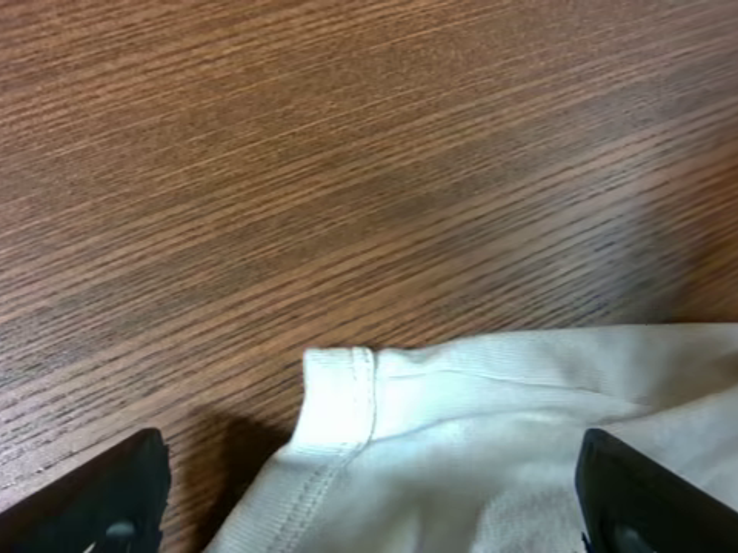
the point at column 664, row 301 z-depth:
13.0 centimeters
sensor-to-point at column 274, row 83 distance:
12.7 centimeters
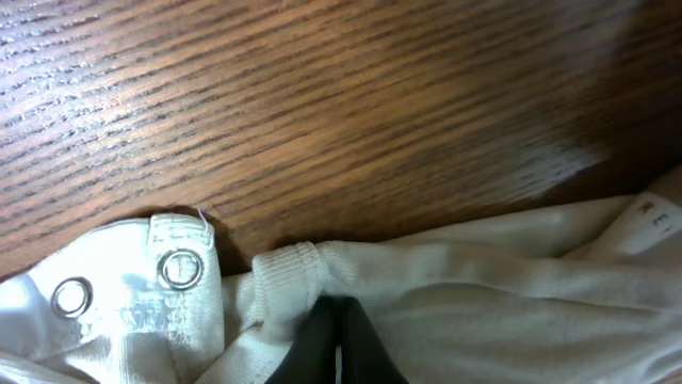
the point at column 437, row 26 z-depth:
7.6 centimeters
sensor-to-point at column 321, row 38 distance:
7.3 centimeters
